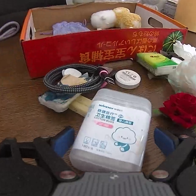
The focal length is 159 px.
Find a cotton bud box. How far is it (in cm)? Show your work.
Pixel: (113, 130)
Endpoints: (80, 127), (146, 140)
Apparent size = √((146 − 80)² + (140 − 127)²) = 67 px
Actual size ≈ 6.0 cm
Distance = focal length × actual size / apparent size = 159 × 6.0 / 67 = 14.2 cm
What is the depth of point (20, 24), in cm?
38.0
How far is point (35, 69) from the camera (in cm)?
22.9
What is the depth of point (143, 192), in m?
0.048
